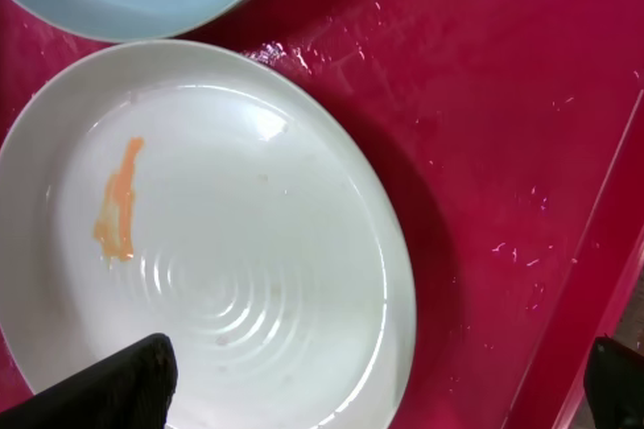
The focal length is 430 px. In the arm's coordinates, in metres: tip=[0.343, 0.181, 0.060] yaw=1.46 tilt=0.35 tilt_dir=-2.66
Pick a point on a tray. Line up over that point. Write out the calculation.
Tray: at (517, 81)
Where the gripper would land: (413, 276)
Offset right in the picture: about 0.033 m
Offset up in the picture: about 0.067 m
Picture right, in the arm's axes = (cos(yaw), sin(yaw)) = (cos(1.46), sin(1.46)) = (0.111, 0.994)
Picture up, in the arm's axes = (-sin(yaw), cos(yaw)) = (-0.994, 0.111)
Move = offset right * picture right + offset up * picture up = 0.033 * (0.111, 0.994) + 0.067 * (-0.994, 0.111) = (-0.063, 0.040) m
Target = tip + move = (0.343, 0.181) + (-0.063, 0.040) = (0.280, 0.221) m
Distance to move = sqrt((-0.063)^2 + 0.040^2) = 0.075 m
Lined up already (within 0.02 m)? 0.075 >= 0.02, so no
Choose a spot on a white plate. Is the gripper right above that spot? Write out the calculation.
White plate: at (265, 275)
Where the gripper would land: (413, 276)
Offset right in the picture: about -0.060 m
Offset up in the picture: about -0.007 m
Picture right, in the arm's axes = (cos(yaw), sin(yaw)) = (cos(1.46), sin(1.46)) = (0.111, 0.994)
Picture up, in the arm's axes = (-sin(yaw), cos(yaw)) = (-0.994, 0.111)
Move = offset right * picture right + offset up * picture up = -0.060 * (0.111, 0.994) + (-0.007) * (-0.994, 0.111) = (0.000, -0.060) m
Target = tip + move = (0.343, 0.181) + (0.000, -0.060) = (0.343, 0.121) m
Distance to move = sqrt(0.000^2 + (-0.060)^2) = 0.060 m
Lined up (within 0.02 m)? 0.060 >= 0.02, so no
